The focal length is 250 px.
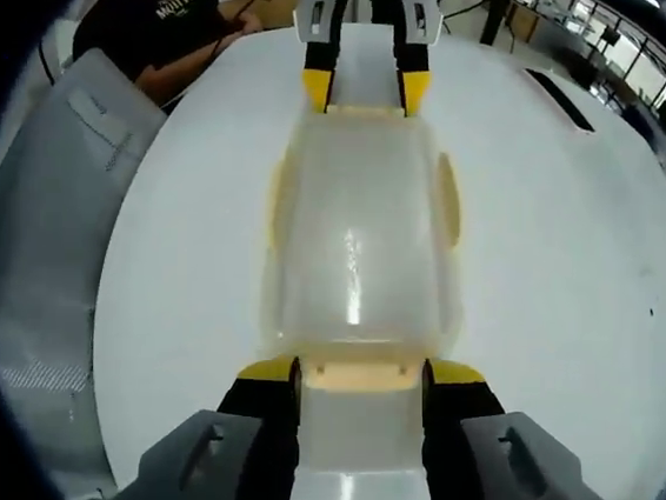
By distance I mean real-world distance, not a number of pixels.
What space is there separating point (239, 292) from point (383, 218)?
0.323 feet

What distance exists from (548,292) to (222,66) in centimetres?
45.4

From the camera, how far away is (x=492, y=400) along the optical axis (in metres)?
0.06

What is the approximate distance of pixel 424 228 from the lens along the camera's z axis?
5.77 inches

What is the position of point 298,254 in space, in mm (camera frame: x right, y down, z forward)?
(-20, 3, 146)

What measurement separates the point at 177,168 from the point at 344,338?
0.655 feet

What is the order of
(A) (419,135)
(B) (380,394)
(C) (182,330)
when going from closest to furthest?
(B) (380,394) → (C) (182,330) → (A) (419,135)

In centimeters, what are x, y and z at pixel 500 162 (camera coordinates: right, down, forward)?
(13.8, -7.4, 16.5)

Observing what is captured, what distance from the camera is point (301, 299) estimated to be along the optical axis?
0.447 ft

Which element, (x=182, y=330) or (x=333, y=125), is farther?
(x=333, y=125)

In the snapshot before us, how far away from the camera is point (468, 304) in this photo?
0.13 metres

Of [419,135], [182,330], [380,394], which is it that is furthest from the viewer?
[419,135]

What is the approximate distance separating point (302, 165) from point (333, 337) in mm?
117

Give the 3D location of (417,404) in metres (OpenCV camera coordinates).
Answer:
(0.043, 0.084, 0.110)

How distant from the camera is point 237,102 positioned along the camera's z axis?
0.21 metres

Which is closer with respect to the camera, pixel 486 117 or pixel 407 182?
pixel 407 182

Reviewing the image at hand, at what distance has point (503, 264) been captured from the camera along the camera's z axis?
0.442 ft

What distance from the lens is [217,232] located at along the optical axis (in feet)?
0.52

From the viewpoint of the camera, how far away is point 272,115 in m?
0.20

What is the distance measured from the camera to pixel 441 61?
234mm

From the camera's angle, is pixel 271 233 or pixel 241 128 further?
pixel 241 128

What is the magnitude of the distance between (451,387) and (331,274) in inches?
3.44

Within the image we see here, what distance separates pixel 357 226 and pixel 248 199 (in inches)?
3.06
